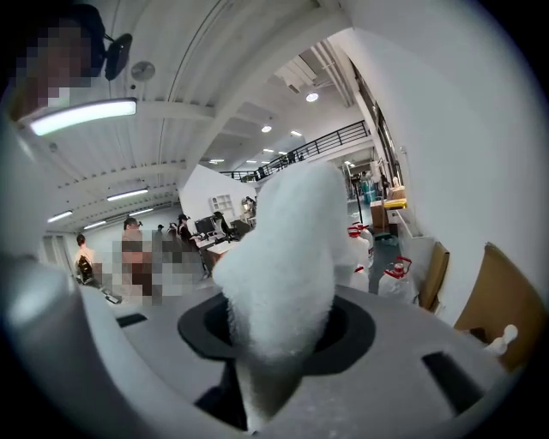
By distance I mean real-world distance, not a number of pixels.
The distance of pixel 193,198 from pixel 319,132 is about 6.77 metres.
The extra depth of pixel 274,112 over pixel 372,190 is 1.18 metres.
Pixel 198,129 and pixel 372,190 are 5.63 metres apart.
Pixel 319,132 is at a depth of 5.80 metres.
Seen from the camera, pixel 193,198 lies at a depth of 4.81 metres.
As the crow flies, pixel 274,112 to pixel 376,208 is 6.29 metres.
The picture puts pixel 376,208 at a depth of 2.02 metres.
